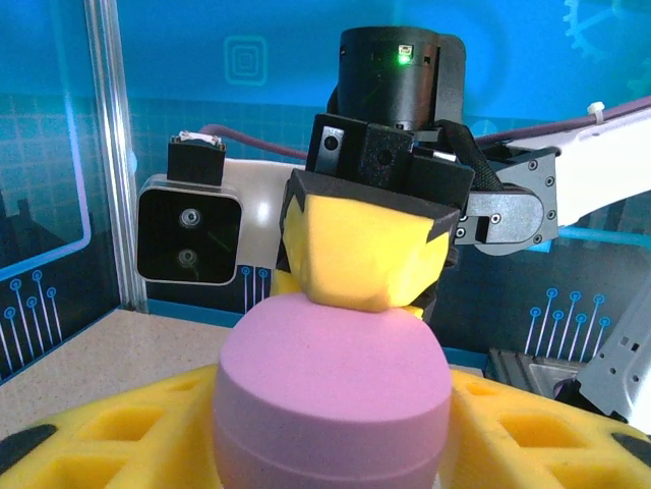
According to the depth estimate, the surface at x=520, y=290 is 677 millimeters from the camera.
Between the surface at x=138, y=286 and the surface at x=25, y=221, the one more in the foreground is the surface at x=25, y=221.
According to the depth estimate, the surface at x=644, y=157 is 259 millimeters from the camera.
